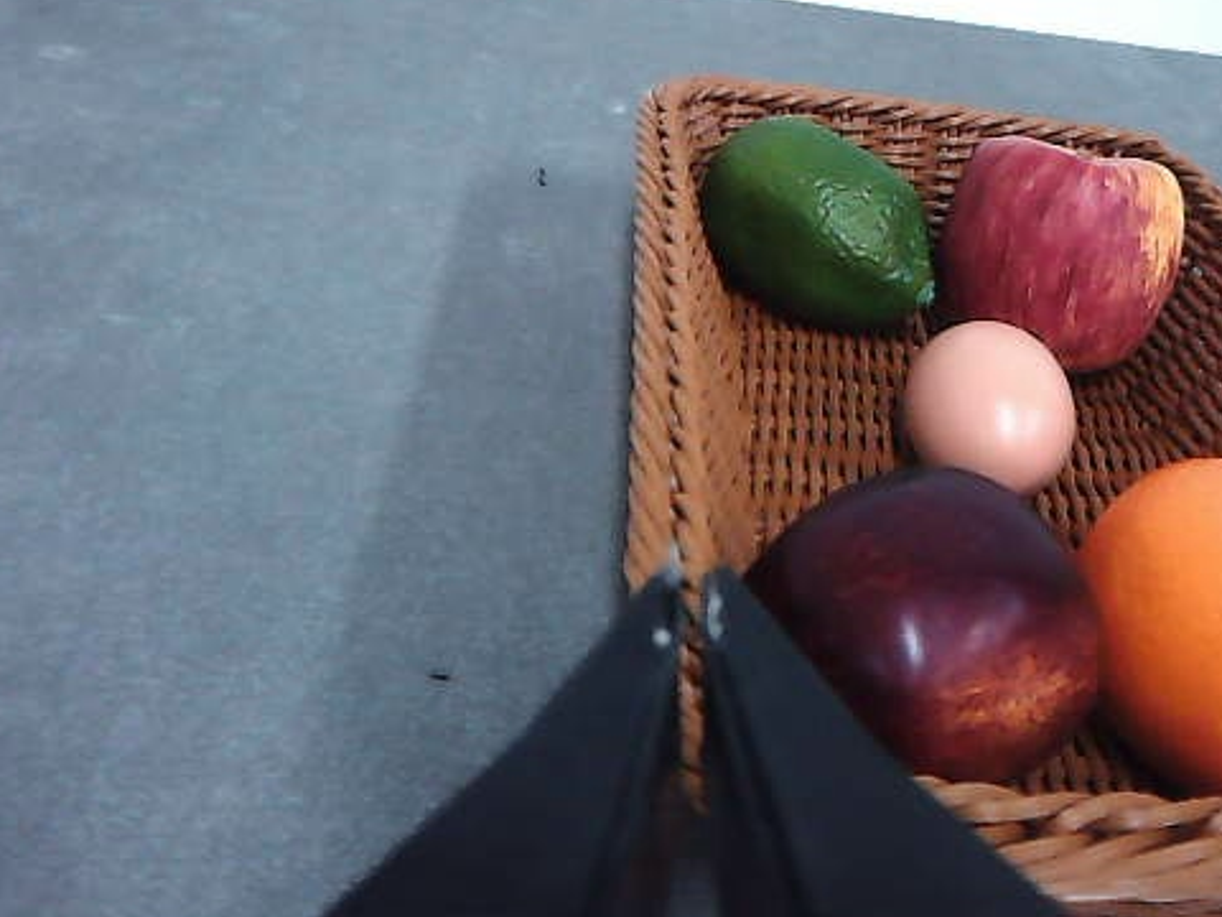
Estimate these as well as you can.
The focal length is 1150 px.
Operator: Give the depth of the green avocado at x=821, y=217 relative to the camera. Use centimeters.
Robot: 35.0 centimeters
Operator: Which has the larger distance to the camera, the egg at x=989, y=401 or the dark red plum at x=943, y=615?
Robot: the egg
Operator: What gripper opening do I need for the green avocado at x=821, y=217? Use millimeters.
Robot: 59 millimeters
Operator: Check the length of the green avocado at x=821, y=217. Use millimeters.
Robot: 83 millimeters
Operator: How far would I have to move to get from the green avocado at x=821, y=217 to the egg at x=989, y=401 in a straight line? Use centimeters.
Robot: 8.5 centimeters
